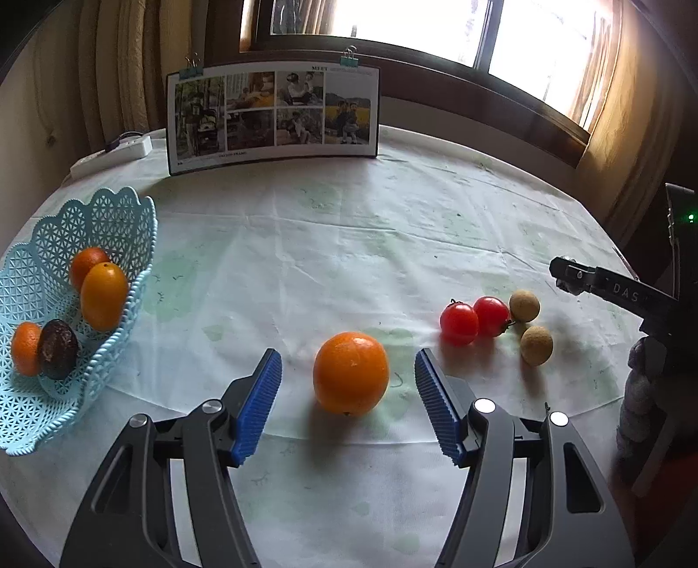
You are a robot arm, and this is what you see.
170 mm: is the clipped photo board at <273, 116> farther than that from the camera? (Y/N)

Y

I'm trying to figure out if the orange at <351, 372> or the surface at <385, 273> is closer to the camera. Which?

orange at <351, 372>

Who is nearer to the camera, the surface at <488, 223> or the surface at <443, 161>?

surface at <488, 223>

